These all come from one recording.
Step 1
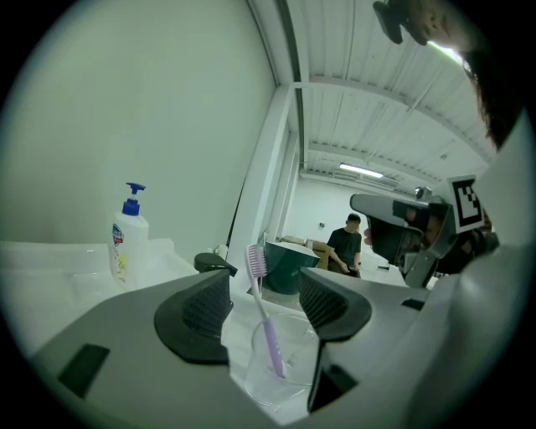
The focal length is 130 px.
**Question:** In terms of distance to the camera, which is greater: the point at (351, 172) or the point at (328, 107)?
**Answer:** point at (351, 172)

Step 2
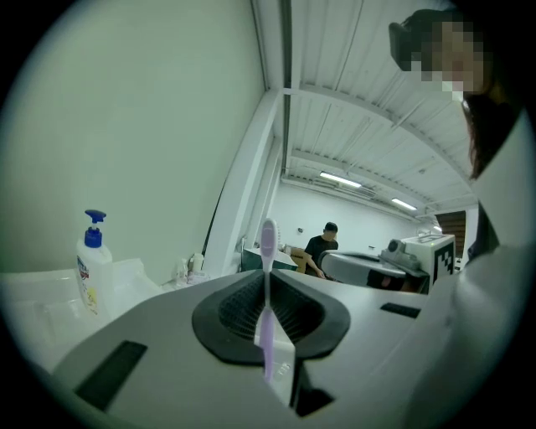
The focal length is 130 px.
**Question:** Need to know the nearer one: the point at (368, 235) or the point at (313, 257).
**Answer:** point at (313, 257)

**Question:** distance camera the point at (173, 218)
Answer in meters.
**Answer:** 0.60

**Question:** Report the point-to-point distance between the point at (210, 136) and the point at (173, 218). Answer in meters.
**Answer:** 0.53

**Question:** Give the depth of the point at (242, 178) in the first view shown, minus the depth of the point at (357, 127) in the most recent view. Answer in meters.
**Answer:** -0.45

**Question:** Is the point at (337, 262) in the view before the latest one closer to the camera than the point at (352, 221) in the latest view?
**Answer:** Yes

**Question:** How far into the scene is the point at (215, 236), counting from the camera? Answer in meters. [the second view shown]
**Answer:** 1.04

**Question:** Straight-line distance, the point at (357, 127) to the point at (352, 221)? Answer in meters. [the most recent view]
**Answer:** 3.09

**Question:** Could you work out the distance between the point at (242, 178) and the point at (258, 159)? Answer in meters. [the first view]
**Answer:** 0.24

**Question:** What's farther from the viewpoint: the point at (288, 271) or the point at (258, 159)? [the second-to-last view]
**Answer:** point at (288, 271)

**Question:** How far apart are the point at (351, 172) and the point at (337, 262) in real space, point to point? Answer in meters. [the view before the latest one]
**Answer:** 3.05

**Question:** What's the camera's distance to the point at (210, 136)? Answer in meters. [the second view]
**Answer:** 0.67

